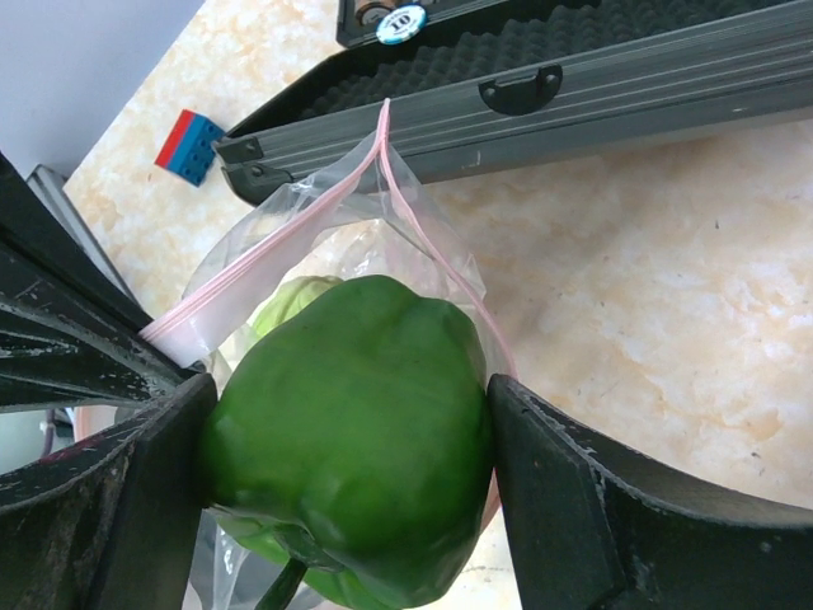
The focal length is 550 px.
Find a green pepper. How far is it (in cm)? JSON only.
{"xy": [343, 454], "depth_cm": 11.6}
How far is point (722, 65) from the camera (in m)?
0.202
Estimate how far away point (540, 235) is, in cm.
39.5
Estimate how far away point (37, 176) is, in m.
0.678
